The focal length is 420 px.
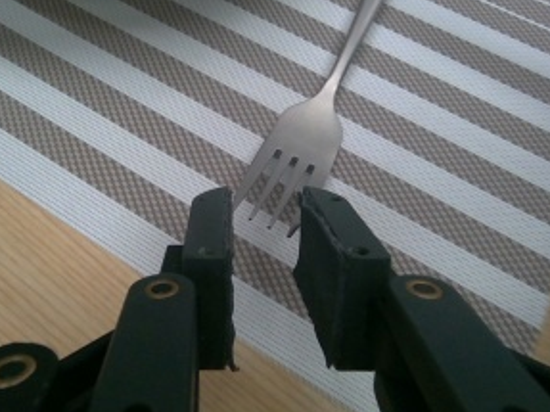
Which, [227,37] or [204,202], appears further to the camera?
[227,37]

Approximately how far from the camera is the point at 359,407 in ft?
0.39

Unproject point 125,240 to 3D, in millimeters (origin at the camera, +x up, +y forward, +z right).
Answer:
(-11, 126, -47)

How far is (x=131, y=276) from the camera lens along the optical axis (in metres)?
0.12

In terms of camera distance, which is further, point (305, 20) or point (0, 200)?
point (305, 20)

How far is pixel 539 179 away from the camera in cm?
15.1

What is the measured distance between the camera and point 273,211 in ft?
0.44

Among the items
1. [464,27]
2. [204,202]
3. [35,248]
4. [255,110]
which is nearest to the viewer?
[204,202]

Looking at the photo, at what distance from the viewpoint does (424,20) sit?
0.17 metres

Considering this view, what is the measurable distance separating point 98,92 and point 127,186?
0.04 m

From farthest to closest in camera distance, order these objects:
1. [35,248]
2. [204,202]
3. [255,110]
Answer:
[255,110] > [35,248] > [204,202]

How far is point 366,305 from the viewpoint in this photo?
77mm

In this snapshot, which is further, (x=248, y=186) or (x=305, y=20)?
(x=305, y=20)

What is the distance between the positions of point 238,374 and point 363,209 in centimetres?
6.4

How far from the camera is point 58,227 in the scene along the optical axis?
0.12m

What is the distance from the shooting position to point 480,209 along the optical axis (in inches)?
5.67

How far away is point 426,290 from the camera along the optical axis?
0.07m

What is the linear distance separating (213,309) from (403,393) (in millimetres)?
33

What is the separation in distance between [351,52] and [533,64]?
70mm

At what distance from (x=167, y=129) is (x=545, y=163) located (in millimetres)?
130

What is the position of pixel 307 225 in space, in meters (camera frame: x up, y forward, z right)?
(-0.004, 0.093, 0.007)

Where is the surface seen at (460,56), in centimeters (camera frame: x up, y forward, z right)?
(5.7, 16.5, 7.0)

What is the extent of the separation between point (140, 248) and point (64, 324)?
3.1 centimetres
